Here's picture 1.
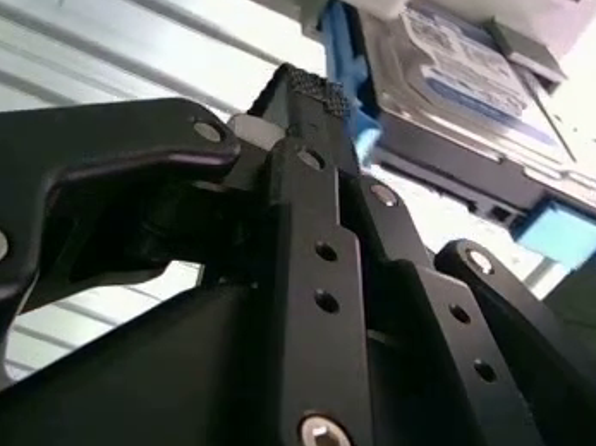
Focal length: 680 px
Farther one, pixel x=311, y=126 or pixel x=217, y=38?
pixel x=217, y=38
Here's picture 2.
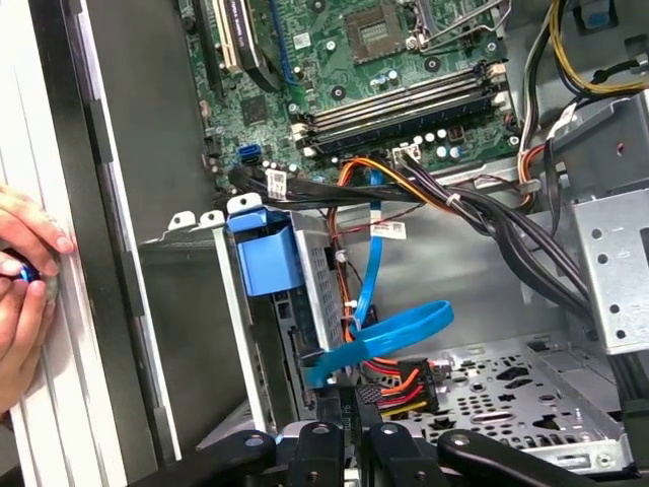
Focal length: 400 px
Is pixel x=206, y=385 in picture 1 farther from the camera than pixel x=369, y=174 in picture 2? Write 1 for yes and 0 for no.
0
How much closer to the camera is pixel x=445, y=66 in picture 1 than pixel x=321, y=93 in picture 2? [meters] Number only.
0.057
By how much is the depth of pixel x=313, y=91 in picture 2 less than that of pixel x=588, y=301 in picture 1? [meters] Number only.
1.262
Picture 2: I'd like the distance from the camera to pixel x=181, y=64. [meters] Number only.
0.335
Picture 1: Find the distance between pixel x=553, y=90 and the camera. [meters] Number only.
0.333
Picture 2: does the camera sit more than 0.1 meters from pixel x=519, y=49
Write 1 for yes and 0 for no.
1
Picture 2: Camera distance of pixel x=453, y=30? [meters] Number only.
0.304
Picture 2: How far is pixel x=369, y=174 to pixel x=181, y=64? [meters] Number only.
0.185
